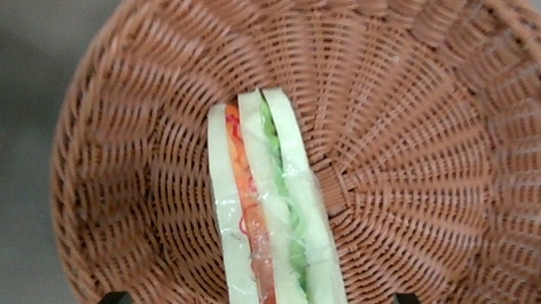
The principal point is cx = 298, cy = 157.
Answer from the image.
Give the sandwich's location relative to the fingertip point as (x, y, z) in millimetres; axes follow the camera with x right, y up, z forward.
(1, 12, 46)
